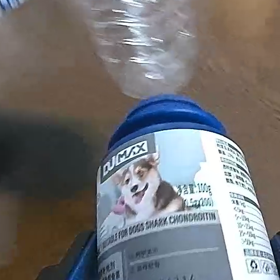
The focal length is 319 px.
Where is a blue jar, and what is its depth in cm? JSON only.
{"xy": [188, 231], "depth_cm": 8.4}
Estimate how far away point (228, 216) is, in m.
0.090
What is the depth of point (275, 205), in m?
0.153
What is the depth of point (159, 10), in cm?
16.3
